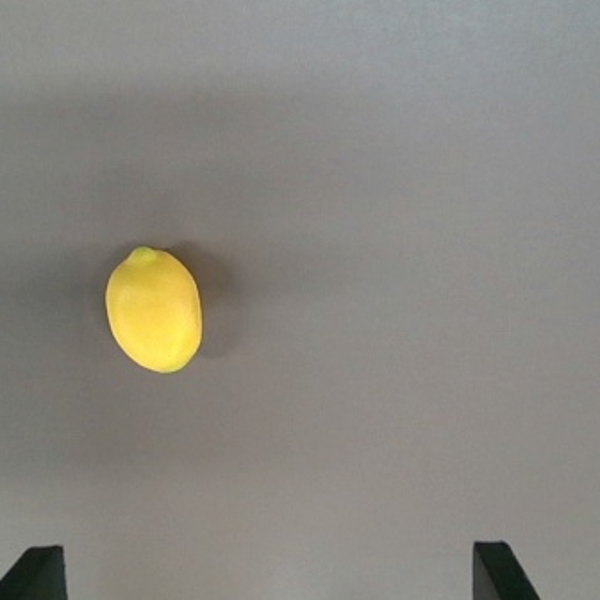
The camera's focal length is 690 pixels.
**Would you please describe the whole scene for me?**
A single yellow lemon rests on a plain, greyish surface, left of the middle of the view, with soft shadows around it. The tips of two dark gripper fingers show at the bottom edge, and the rest of the surface is empty.

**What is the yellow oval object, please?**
A lemon, possibly an artificial one.

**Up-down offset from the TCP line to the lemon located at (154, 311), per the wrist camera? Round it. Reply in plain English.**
Target offset 2 cm up.

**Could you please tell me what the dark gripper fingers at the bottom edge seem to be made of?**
They look like they are made of black plastic or rubber, though it is hard to be certain.

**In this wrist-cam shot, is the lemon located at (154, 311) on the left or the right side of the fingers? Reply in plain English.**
Confirmed: left.

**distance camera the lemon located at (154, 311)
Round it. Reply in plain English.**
I'd say 46 cm.

